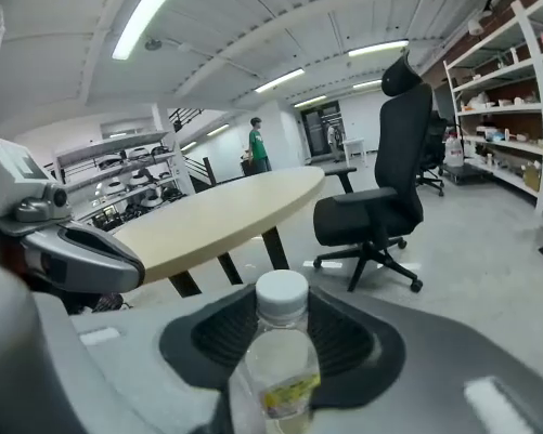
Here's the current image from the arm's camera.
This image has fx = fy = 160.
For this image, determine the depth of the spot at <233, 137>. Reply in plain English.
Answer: The camera is separated from the spot at <233, 137> by 5.213 meters.
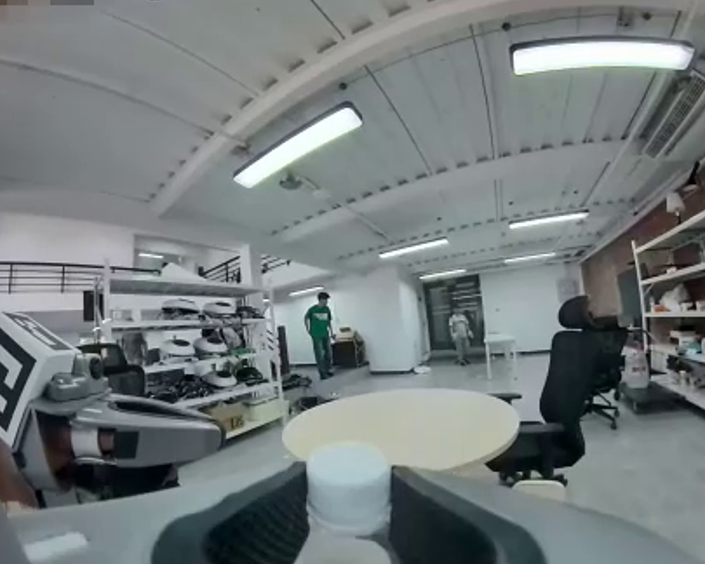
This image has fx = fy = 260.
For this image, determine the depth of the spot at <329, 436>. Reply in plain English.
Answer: The camera is separated from the spot at <329, 436> by 0.831 meters.
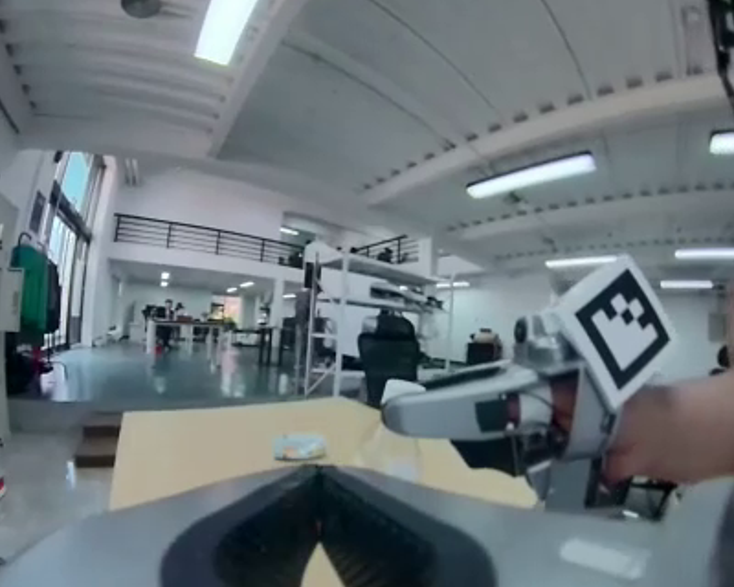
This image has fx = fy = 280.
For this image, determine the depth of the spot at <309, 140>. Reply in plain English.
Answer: The camera is separated from the spot at <309, 140> by 2.422 meters.
